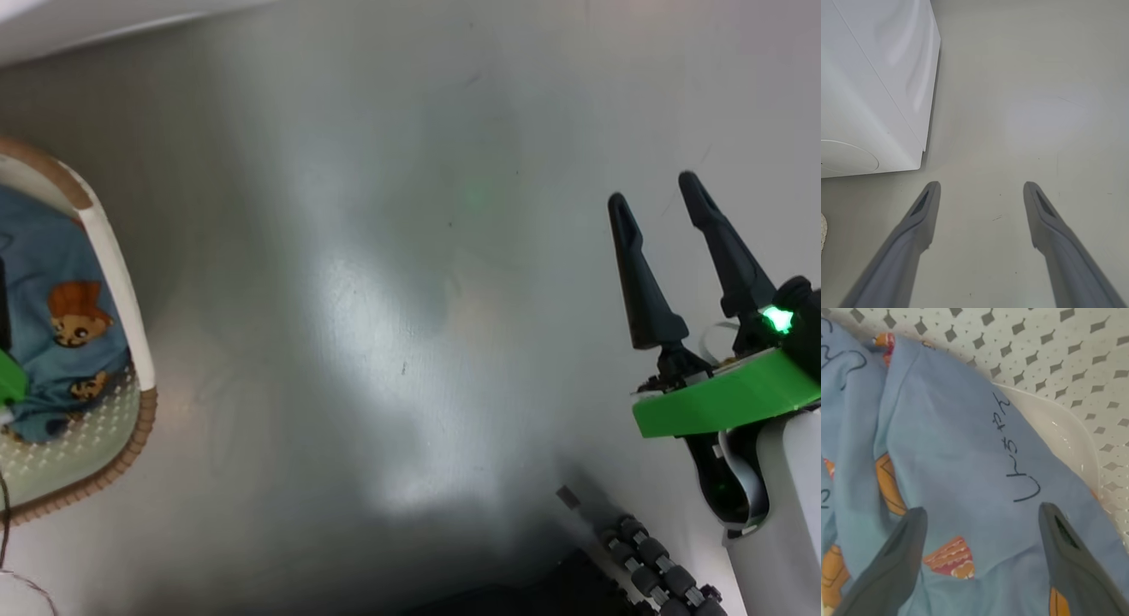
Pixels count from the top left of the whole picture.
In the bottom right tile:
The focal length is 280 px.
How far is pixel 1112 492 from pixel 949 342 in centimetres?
10.1

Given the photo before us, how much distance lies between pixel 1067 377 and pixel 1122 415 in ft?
0.091

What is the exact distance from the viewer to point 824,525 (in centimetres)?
10.8

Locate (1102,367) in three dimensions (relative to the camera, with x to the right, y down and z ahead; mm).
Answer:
(46, -34, 99)

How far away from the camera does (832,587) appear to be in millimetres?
109

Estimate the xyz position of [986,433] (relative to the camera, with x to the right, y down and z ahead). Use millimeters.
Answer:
(5, -10, 108)

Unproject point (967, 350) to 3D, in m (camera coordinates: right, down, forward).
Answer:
(-0.003, -0.040, 0.103)

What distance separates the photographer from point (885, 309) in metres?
0.090

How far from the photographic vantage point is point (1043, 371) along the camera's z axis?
10.9 cm

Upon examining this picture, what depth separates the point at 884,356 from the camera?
0.104 meters

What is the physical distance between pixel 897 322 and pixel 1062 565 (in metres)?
0.092

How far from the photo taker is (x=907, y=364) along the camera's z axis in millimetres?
98

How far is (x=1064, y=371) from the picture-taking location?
0.350ft

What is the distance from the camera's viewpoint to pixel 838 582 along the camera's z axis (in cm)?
11.0

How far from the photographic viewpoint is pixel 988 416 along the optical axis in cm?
10.8
